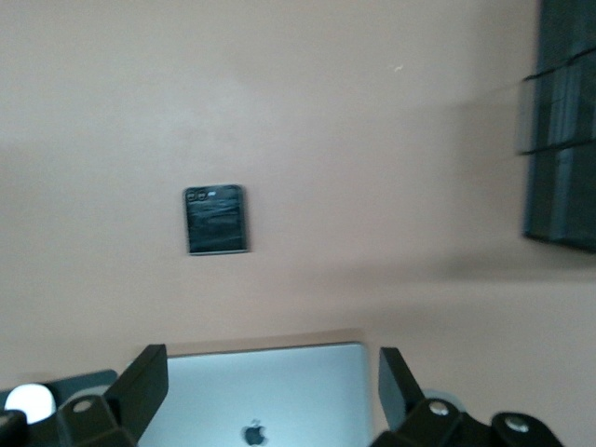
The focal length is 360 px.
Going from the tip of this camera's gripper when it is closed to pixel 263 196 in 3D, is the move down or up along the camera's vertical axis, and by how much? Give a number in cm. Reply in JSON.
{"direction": "up", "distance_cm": 9.4}

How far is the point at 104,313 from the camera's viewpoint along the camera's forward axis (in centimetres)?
46.1

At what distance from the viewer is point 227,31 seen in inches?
16.78

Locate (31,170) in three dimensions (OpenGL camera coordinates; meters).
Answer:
(-0.337, 0.068, -0.447)

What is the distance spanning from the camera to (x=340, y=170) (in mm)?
440

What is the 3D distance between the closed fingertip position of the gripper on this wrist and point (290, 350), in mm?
306

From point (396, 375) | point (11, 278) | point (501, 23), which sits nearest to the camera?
point (396, 375)

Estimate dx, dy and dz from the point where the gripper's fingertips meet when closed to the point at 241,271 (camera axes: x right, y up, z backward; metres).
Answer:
(-0.063, 0.001, -0.290)

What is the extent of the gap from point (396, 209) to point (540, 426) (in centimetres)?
35.9

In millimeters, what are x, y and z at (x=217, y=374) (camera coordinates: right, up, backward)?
(-105, -190, -456)

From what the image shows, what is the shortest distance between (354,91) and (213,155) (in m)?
0.186

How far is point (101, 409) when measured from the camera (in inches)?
4.16

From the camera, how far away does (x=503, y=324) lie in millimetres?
457

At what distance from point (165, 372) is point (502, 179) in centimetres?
43.4

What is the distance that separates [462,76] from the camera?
42.7 centimetres

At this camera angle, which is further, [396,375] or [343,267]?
[343,267]

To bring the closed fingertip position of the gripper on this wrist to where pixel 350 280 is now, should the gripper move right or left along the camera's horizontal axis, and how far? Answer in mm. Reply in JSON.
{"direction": "right", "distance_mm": 74}

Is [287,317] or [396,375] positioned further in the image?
[287,317]

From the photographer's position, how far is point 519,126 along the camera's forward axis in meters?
0.430

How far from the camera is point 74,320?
0.462 m

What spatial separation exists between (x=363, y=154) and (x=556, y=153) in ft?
0.660

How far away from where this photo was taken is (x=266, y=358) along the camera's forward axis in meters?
0.454

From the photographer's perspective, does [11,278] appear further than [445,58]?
Yes

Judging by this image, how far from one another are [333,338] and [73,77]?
45.7cm

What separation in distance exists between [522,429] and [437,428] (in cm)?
2.2

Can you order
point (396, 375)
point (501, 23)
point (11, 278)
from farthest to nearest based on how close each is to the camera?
point (11, 278) → point (501, 23) → point (396, 375)

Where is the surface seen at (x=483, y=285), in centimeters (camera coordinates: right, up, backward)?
(23.1, -7.6, -45.2)
